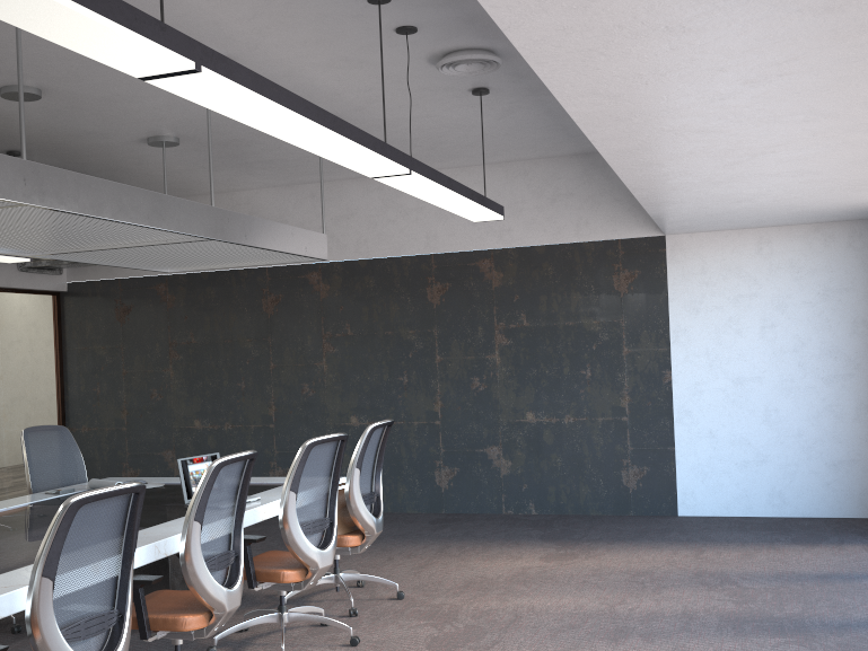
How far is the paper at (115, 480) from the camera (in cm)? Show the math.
Endpoints: (87, 482), (174, 481)
Physical size: about 58.9 cm
Size in pixels = sqrt((174 - 87)^2 + (482 - 481)^2) = 87 px
Focal length: about 1000 px
Distance = focal length * physical size / size in pixels = 1000 * 58.9 / 87 = 677.0 cm
